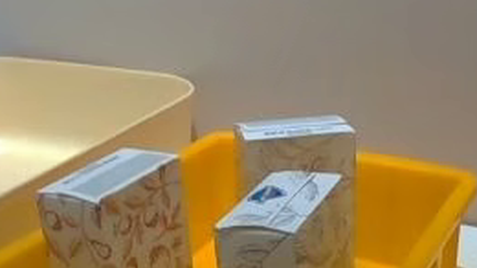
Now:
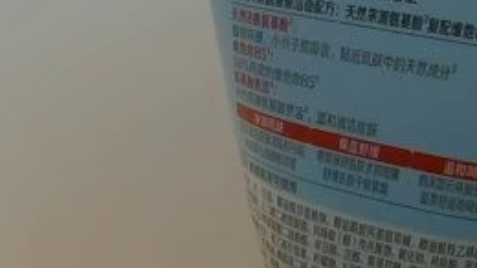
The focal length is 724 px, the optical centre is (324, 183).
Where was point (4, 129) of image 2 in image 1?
out of view
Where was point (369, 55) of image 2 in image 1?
out of view
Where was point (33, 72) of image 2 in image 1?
out of view
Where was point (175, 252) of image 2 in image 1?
out of view
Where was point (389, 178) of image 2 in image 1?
out of view
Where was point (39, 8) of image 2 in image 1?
out of view
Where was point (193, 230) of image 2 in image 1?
out of view
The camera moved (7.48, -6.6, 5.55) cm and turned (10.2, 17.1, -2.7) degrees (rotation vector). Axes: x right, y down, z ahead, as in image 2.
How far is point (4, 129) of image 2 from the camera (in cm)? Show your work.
Same point in image 1: out of view, so can't triangulate
Estimated depth ≈ 43.2 cm
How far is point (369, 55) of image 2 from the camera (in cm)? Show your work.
Same point in image 1: out of view, so can't triangulate
Estimated depth ≈ 11.6 cm
